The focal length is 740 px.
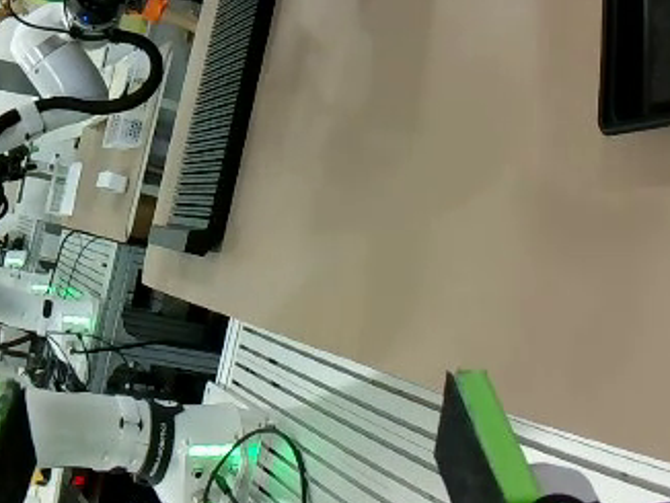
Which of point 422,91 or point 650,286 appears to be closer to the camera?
point 650,286

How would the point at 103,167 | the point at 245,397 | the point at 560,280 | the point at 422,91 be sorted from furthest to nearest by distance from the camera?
the point at 103,167
the point at 245,397
the point at 422,91
the point at 560,280

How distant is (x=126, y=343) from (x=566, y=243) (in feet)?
6.112

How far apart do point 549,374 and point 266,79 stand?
24.21 inches

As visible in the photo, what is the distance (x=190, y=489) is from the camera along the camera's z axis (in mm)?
1035

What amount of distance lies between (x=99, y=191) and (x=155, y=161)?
39.3 centimetres

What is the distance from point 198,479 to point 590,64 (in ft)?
2.678

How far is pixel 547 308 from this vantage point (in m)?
0.468

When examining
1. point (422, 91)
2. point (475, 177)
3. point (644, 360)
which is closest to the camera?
point (644, 360)

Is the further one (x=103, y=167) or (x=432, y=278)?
(x=103, y=167)

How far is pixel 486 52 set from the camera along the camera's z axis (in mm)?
569

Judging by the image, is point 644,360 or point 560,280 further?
point 560,280

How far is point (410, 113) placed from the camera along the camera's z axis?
64.9 centimetres

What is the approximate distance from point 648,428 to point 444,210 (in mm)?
256

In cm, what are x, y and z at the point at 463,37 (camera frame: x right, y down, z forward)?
(11.1, -17.5, 59.7)

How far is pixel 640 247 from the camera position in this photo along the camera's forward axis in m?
0.414

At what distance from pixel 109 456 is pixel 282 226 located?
1.507 ft

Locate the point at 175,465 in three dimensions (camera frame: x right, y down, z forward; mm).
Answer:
(-223, 315, 1033)

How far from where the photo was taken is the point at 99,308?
2.147 meters

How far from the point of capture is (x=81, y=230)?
8.092 feet

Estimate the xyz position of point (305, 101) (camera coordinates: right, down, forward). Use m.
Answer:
(-0.032, -0.170, 0.827)

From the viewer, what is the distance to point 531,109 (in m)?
0.516

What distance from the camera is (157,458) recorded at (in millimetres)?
1035
